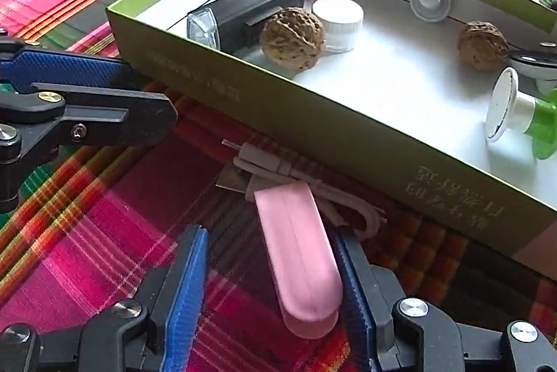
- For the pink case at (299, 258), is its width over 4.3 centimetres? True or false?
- false
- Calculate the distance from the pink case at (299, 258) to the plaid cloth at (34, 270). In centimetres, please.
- Between the pink case at (299, 258) and the plaid cloth at (34, 270), the distance is 10.3 centimetres.
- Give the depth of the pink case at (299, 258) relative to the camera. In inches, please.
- Measured from the camera, the pink case at (299, 258) is 4.1 inches away.
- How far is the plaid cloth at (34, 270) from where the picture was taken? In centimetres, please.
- Seen from the camera, the plaid cloth at (34, 270) lies at a depth of 12.2 centimetres.
